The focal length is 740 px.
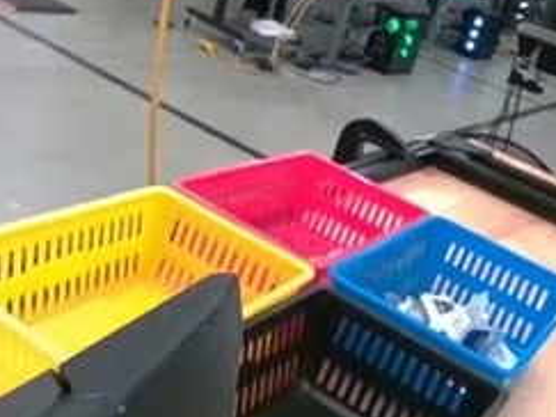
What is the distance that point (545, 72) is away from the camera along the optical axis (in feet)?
3.724

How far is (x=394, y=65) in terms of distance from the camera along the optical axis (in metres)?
4.336

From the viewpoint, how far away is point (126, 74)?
311.0 cm

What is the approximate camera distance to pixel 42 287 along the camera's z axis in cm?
37.9

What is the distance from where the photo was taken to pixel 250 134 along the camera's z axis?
9.580 ft

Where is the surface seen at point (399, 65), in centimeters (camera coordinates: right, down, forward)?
(73.4, -85.9, 436.1)

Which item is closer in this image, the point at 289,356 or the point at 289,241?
the point at 289,356

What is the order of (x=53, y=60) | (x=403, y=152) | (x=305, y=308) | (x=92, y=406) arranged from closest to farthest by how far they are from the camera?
(x=92, y=406)
(x=305, y=308)
(x=403, y=152)
(x=53, y=60)

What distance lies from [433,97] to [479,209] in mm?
3519

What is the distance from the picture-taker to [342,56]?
425.4cm

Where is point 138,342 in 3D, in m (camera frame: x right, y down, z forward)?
(-0.015, 0.014, 0.084)

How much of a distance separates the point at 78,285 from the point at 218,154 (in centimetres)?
227.0

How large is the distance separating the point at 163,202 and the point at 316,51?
3.871 meters

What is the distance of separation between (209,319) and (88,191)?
2.150 meters

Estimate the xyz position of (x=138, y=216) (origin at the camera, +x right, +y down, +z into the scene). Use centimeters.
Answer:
(-7.4, 0.4, 41.8)

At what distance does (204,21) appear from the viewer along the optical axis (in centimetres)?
411.7

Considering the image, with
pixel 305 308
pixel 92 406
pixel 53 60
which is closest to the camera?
pixel 92 406

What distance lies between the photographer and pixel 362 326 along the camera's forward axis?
1.235 ft

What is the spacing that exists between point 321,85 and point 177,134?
4.248 ft

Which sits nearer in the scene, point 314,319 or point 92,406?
point 92,406

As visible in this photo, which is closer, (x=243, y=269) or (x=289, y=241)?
(x=243, y=269)

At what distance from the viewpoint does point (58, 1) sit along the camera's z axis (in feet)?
12.643

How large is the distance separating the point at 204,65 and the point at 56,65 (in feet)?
2.430
